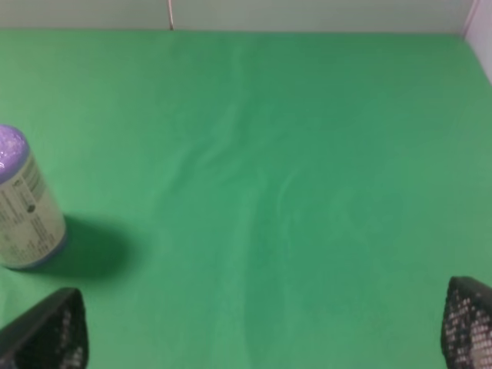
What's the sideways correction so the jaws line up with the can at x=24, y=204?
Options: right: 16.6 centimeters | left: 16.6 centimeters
left: 16.6 centimeters
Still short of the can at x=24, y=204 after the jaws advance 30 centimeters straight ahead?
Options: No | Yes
No
